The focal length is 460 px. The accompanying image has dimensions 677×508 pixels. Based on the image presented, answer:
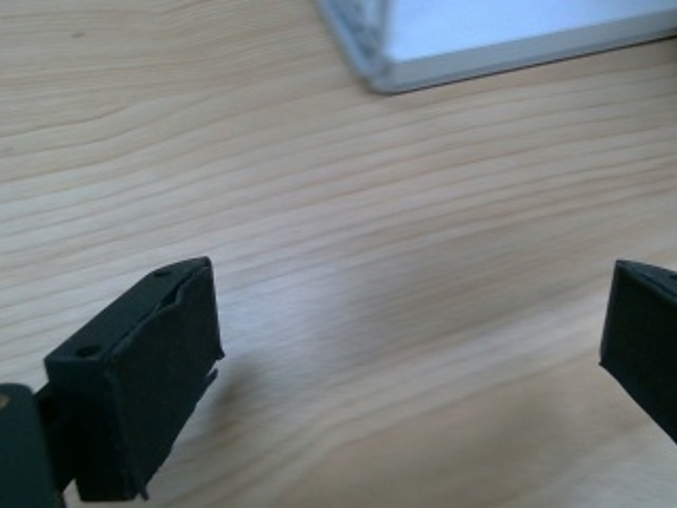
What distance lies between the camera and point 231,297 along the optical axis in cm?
12.0

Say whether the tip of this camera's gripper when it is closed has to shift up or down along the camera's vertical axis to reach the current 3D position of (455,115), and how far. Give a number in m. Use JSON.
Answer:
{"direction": "up", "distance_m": 0.055}

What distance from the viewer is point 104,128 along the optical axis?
0.486 ft

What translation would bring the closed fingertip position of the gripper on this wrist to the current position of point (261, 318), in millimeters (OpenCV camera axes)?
(-35, 9, 5)

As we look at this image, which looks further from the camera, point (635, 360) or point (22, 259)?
point (22, 259)

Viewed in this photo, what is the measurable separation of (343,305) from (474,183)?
0.058 m

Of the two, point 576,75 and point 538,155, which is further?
point 576,75

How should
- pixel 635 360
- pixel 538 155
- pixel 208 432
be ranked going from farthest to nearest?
1. pixel 538 155
2. pixel 208 432
3. pixel 635 360

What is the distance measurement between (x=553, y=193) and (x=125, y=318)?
12.4 centimetres

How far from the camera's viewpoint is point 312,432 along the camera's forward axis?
4.09 inches

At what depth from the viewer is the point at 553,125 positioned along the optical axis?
0.505 feet

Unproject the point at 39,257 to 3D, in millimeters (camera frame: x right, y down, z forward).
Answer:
(-79, 1, 125)

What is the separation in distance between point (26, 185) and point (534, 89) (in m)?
0.168

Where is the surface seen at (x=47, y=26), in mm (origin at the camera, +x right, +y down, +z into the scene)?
(-105, -83, 172)

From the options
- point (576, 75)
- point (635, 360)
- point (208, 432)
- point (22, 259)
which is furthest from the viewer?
point (576, 75)

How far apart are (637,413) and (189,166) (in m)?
0.139

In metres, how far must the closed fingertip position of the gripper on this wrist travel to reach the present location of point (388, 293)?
0.010

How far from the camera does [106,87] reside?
0.515ft

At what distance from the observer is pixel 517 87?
0.534 ft

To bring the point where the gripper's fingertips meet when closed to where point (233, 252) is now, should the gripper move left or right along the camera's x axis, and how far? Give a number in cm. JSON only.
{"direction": "left", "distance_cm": 4.4}

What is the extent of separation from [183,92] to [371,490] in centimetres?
13.4

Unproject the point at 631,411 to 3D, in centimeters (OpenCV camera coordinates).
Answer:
(7.1, 3.8, 10.7)

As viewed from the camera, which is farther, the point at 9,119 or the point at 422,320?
the point at 9,119

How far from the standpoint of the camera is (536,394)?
109 millimetres

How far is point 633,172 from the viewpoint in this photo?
0.145 metres

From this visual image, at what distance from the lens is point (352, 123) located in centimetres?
15.2

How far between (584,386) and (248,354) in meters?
0.083
